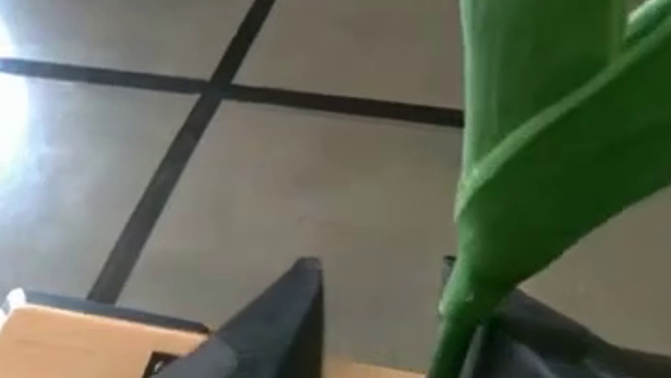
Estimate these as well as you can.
Input: Setting something down next to the stem at (442, 369) but not between the stem at (442, 369) and the broad green leaf at (604, 58), which side of the stem at (442, 369) should it go, left or right?
Output: left
Input: If you edit the photo so the stem at (442, 369) and the broad green leaf at (604, 58) trade places, would the stem at (442, 369) then be on the left or right of the broad green leaf at (604, 58)?
Output: right
Input: Taking image rows numbered from the bottom, is the row of the stem at (442, 369) minus the row of the broad green leaf at (604, 58) positive or negative?
Output: negative
